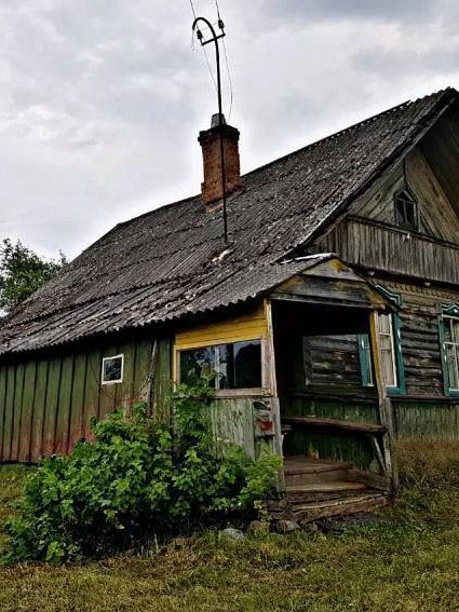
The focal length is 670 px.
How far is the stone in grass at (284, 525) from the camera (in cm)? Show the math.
Edge pixels: (272, 524), (300, 528)
Real span ~ 27.4 cm
Apparent span = sqrt((300 - 272)**2 + (528 - 524)**2) = 28 px
Distance from the camera = focal length * real span / apparent span = 670 * 27.4 / 28 = 655.6 cm
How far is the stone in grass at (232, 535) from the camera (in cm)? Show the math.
Edge pixels: (220, 532), (245, 537)
Real span ~ 24.4 cm
Apparent span = sqrt((245 - 220)**2 + (537 - 532)**2) = 25 px
Distance from the camera = focal length * real span / apparent span = 670 * 24.4 / 25 = 653.9 cm
